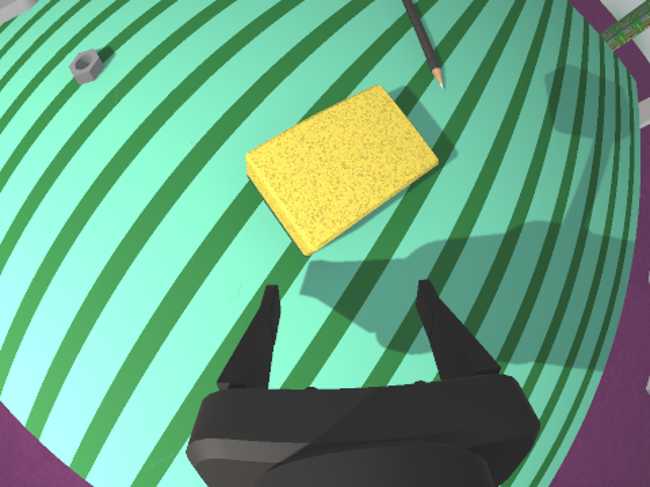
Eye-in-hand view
Check whether the distance from the camera to the sponge at pixel <337, 167> is below 80 mm. (Y/N)
Answer: N
distance from camera to pixel <205, 27>? [mm] Number only.
Answer: 224
Which is farther from the spot the photo was taken from, the pencil at pixel <424, 41> or the nut at pixel <81, 62>?
Answer: pencil
Quick one: depth of pixel <561, 472>? [mm] Number only.
Answer: 1121
Need depth of pixel <186, 6> from the camera. [mm] Number only.
Answer: 224
I wonder if pixel <535, 313> is further away from the camera than pixel <298, 135>. (Y/N)
Answer: Y
How far is pixel <450, 256> from me, looking through this camera? [mm] Number only.
Answer: 236
